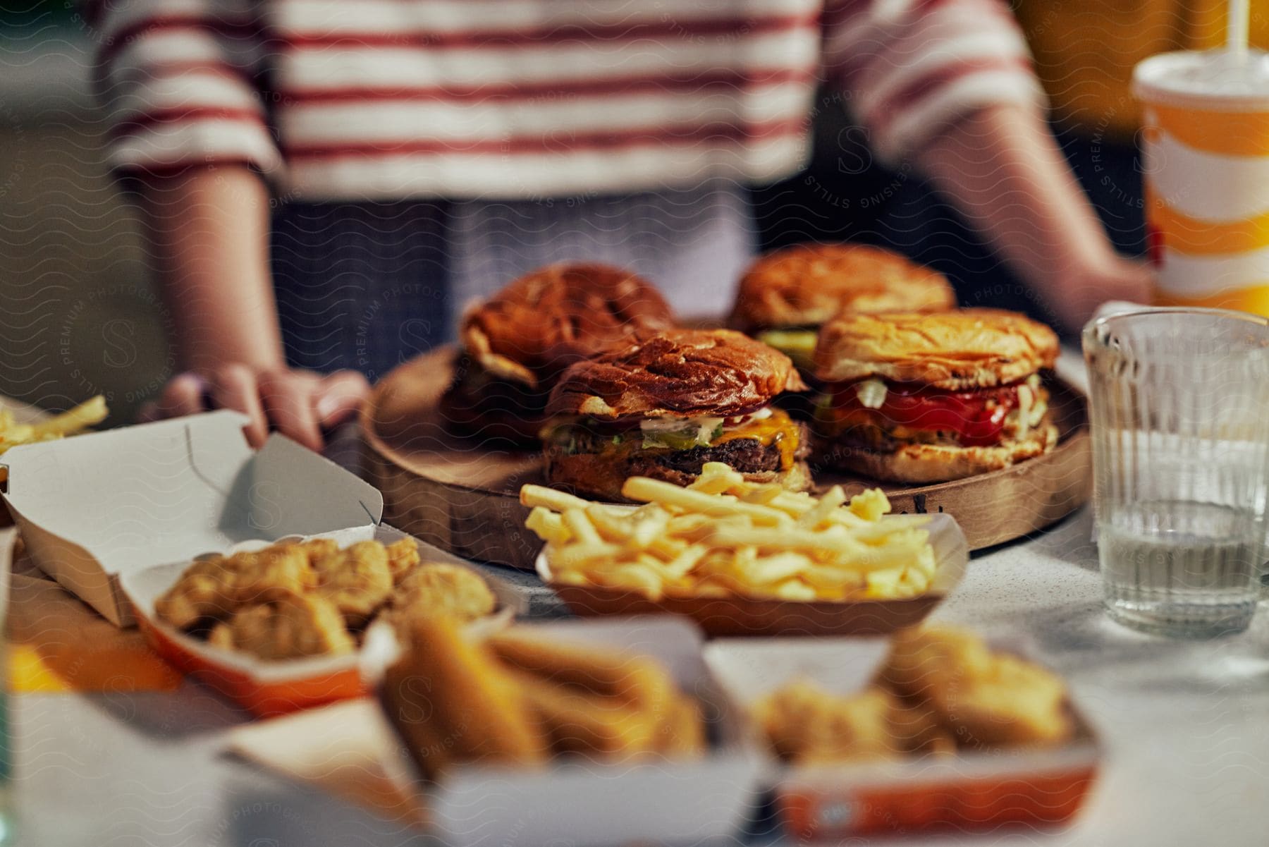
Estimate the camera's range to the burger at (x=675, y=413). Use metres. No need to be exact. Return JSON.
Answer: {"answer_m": 0.80}
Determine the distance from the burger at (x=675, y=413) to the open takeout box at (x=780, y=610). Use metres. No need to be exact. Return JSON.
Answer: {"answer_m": 0.15}
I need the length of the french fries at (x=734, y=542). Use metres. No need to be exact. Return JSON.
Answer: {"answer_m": 0.15}
